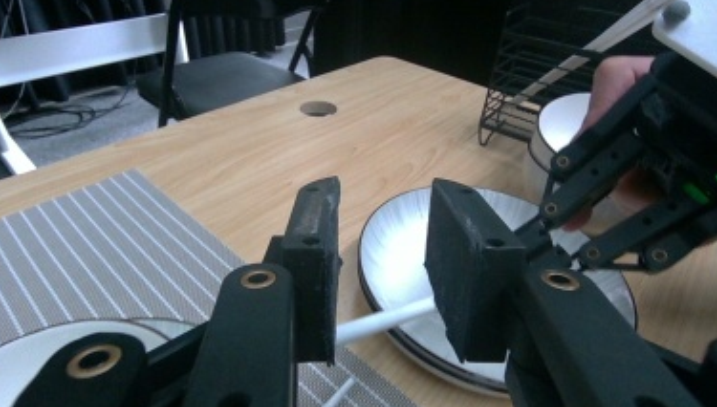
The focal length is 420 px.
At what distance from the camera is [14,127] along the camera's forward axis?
66.11 inches

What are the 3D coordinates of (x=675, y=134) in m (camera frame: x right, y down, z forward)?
(0.123, -0.027, 0.164)

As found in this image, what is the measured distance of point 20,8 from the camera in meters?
1.541

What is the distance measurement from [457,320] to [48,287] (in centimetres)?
31.7

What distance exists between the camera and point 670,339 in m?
0.293

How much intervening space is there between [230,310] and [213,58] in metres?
1.305

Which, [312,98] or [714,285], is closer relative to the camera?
[714,285]

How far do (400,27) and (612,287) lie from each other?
156.5 centimetres

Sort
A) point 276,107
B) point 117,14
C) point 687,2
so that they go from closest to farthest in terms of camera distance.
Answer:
1. point 687,2
2. point 276,107
3. point 117,14

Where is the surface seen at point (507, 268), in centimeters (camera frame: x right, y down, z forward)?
(2.6, 1.2, 7.4)

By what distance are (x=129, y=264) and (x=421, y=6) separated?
1512mm

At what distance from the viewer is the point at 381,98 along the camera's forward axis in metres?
0.588

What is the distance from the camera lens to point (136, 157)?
0.428 m

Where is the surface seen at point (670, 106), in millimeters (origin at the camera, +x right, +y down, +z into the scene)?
(121, -38, 164)

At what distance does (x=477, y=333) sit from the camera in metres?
0.079

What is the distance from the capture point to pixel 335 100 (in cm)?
57.5

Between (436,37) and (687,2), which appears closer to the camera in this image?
(687,2)

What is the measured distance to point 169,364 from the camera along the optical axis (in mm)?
62

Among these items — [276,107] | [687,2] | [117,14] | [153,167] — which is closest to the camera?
[687,2]

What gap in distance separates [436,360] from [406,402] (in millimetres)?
42

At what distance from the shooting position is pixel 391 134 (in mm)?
504

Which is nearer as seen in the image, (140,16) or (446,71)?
(446,71)

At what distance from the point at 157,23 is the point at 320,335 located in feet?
6.822
